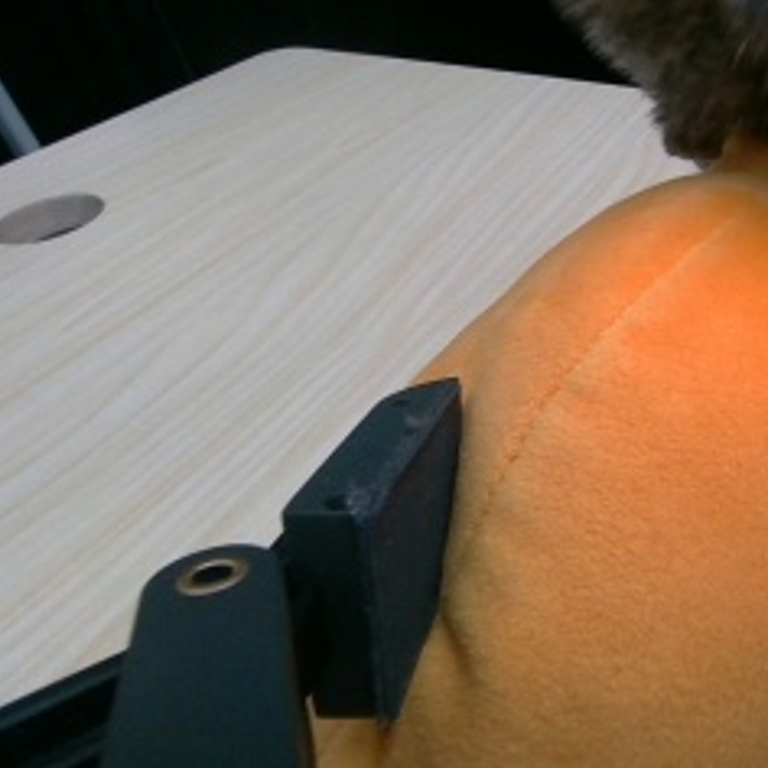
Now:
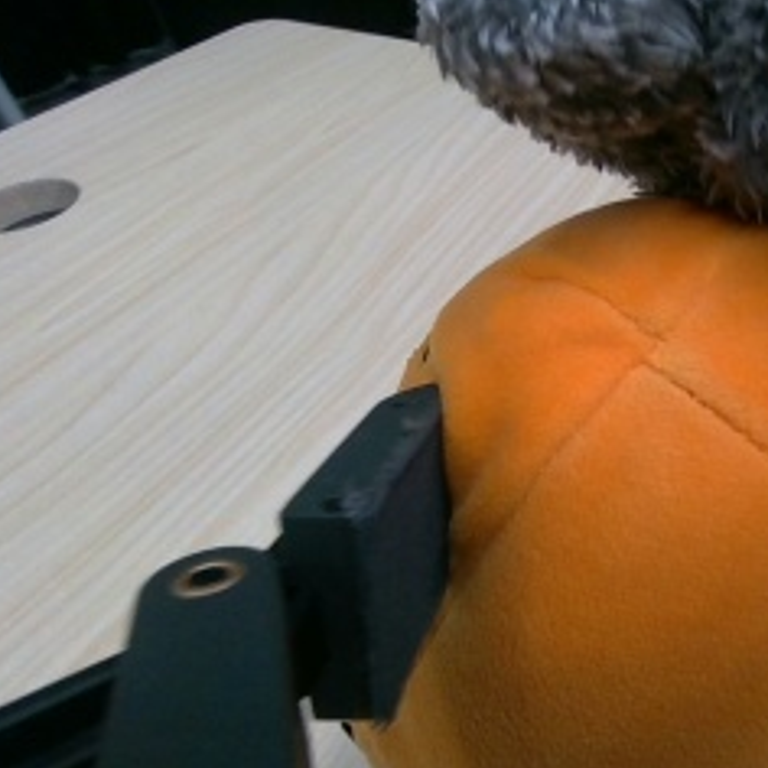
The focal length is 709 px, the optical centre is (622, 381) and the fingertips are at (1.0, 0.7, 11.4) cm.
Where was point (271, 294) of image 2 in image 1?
[291, 292]
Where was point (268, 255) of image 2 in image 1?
[288, 256]
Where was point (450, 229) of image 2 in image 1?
[470, 226]
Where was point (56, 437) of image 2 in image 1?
[76, 430]
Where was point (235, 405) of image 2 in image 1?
[255, 396]
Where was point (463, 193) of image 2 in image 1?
[483, 193]
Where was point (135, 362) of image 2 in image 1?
[155, 359]
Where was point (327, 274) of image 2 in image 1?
[346, 272]
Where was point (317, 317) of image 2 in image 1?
[336, 311]
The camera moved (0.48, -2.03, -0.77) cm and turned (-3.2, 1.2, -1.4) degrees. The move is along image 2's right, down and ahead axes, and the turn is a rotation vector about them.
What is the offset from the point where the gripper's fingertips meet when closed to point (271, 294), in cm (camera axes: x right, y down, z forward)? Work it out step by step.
Match in image 1: (291, 292)
Lens distortion: small
Corrected for the turn = (291, 292) rotated by (3.2, -1.2, 1.4) degrees = (272, 242)
Shift in y = 242 − 294 = -52 px
Pixels from centre = 242 − 381 = -139 px
Depth = (focal length × move down − pixels from centre × move ahead) ÷ shift = (709 × (-2.03) − (-139) × (-0.77)) ÷ (-52) = (-1439.27 − 107.03) ÷ (-52) = -1546.3 ÷ (-52) = 29.7 cm
Right of the camera = (x − centre x) × depth ÷ focal length = (271 − 622) × 29.7 ÷ 709 = -14.7 cm
Down from the camera = (y − centre y) × depth ÷ focal length = (294 − 381) × 29.7 ÷ 709 = -3.6 cm
Offset = (right, down, depth) − fingertips = (-14.7, -3.6, 29.7) − (1.0, 0.7, 11.4) = (-15.7, -4.3, 18.3) cm
Would the fingertips close on that exact spot? no
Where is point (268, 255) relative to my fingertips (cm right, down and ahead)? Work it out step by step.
Match in image 1: (288, 256)
Lens distortion: small
Corrected for the turn = (288, 256) rotated by (3.2, -1.2, 1.4) degrees = (269, 205)
Shift in y = 205 − 255 = -50 px
Pixels from centre = 205 − 381 = -176 px
Depth = (focal length × move down − pixels from centre × move ahead) ÷ shift = (709 × (-2.03) − (-176) × (-0.77)) ÷ (-50) = (-1439.27 − 135.52) ÷ (-50) = -1574.79 ÷ (-50) = 31.5 cm
Right of the camera = (x − centre x) × depth ÷ focal length = (268 − 622) × 31.5 ÷ 709 = -15.7 cm
Down from the camera = (y − centre y) × depth ÷ focal length = (255 − 381) × 31.5 ÷ 709 = -5.6 cm
Offset = (right, down, depth) − fingertips = (-15.7, -5.6, 31.5) − (1.0, 0.7, 11.4) = (-16.7, -6.3, 20.1) cm
Would the fingertips close on that exact spot? no
